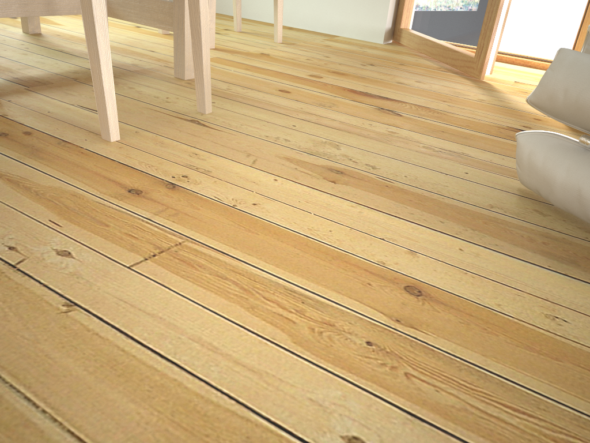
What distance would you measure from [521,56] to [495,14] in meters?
0.75

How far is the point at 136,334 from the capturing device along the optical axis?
603 millimetres

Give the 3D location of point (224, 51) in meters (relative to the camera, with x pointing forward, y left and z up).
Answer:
(2.21, 0.30, 0.67)

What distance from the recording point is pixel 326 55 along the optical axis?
2.35 m

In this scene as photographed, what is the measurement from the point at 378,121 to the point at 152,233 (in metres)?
0.87

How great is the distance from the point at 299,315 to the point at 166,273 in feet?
0.65

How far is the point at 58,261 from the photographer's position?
2.36ft

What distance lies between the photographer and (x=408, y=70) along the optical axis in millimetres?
2229

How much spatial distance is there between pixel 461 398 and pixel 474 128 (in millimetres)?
1101

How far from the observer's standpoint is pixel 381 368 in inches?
23.3

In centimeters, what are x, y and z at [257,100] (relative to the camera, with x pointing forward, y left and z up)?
(157, 11, 33)

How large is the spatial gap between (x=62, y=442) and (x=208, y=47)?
42.3 inches

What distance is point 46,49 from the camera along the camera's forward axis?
1907 mm

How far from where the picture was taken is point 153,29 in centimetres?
255

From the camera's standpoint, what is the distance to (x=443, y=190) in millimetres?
1079

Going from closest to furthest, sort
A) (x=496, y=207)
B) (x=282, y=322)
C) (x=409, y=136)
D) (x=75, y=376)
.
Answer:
(x=75, y=376) → (x=282, y=322) → (x=496, y=207) → (x=409, y=136)

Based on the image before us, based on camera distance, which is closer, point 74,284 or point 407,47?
point 74,284

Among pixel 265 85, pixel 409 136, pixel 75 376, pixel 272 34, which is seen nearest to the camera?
pixel 75 376

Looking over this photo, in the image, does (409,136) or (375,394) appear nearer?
(375,394)

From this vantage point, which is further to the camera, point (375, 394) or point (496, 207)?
point (496, 207)

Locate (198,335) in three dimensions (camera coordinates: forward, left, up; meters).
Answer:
(0.61, 0.12, -0.15)

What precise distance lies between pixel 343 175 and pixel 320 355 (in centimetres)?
56

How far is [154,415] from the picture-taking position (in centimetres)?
50
